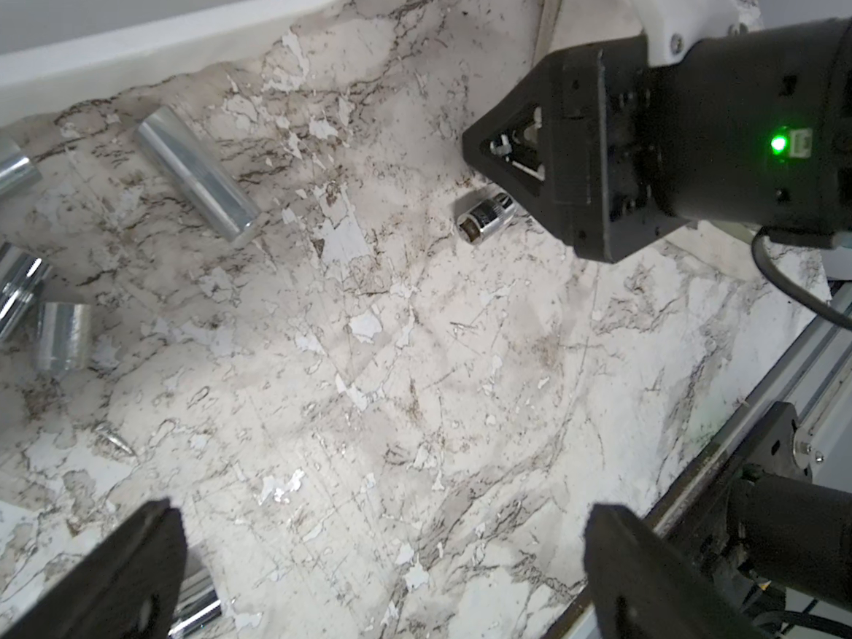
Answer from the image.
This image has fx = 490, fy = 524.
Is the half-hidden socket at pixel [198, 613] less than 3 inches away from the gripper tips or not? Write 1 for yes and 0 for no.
0
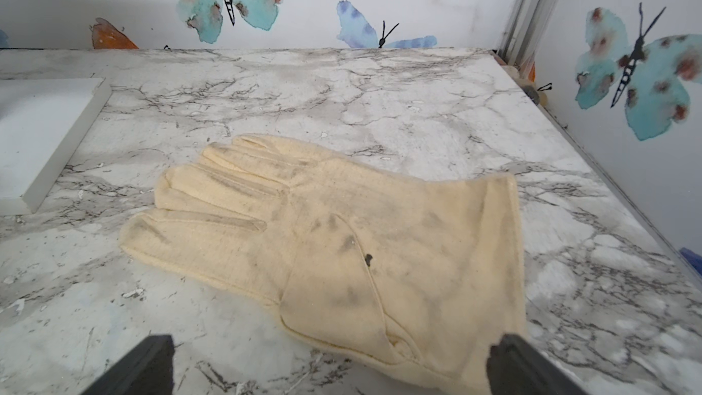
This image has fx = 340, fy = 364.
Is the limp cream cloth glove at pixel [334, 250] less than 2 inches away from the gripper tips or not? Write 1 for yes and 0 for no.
0
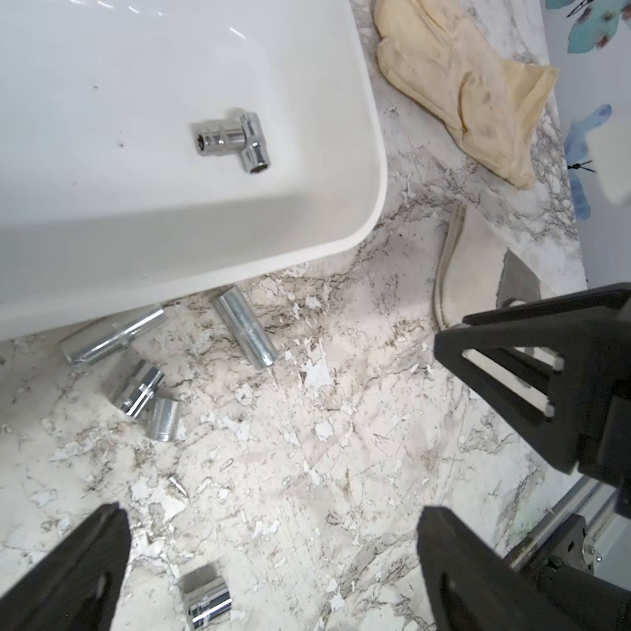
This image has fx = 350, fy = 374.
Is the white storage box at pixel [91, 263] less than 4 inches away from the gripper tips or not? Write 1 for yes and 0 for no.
0
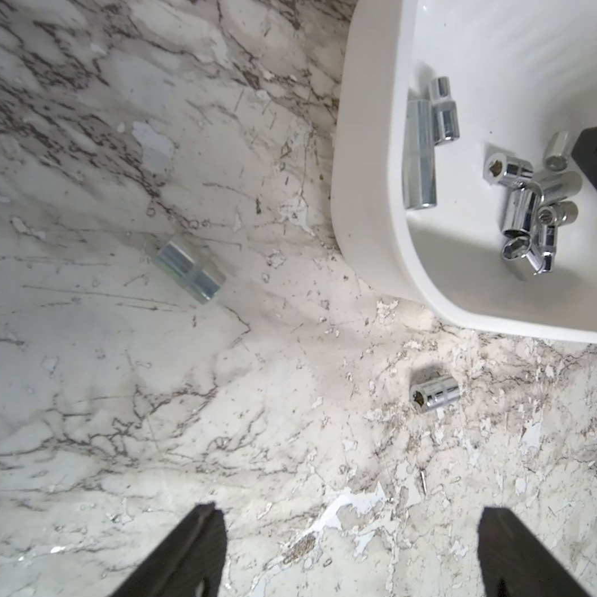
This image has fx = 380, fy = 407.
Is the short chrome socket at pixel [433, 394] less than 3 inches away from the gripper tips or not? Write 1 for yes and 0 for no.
0
